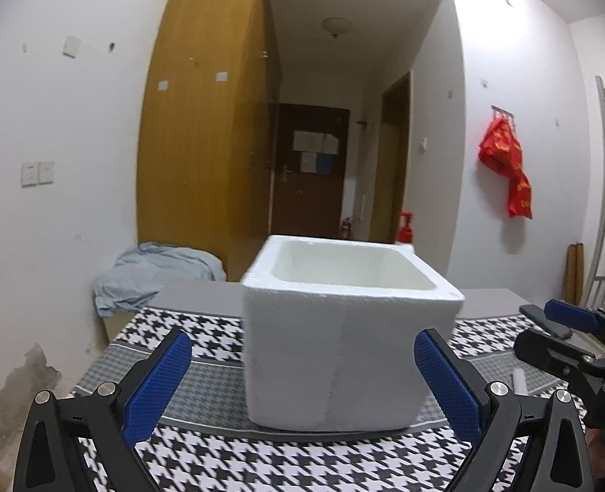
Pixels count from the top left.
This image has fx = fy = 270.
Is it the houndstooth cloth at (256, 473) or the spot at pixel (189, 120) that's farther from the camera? The spot at pixel (189, 120)
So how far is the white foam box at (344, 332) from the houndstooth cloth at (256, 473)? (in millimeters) 155mm
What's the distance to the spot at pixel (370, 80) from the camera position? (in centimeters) 308.1cm
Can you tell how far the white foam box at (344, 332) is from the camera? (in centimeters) 19.3cm
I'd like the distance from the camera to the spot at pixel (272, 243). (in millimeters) 314mm
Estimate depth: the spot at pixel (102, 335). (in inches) 41.3in
